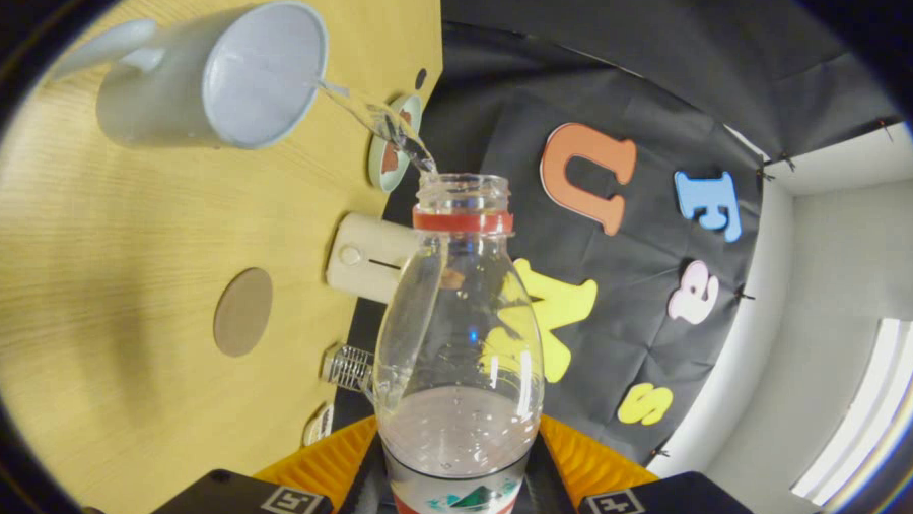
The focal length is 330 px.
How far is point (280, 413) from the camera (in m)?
0.438
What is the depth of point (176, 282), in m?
0.187
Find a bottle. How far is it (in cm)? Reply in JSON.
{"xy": [459, 349], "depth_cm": 9.2}
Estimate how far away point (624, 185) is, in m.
0.883
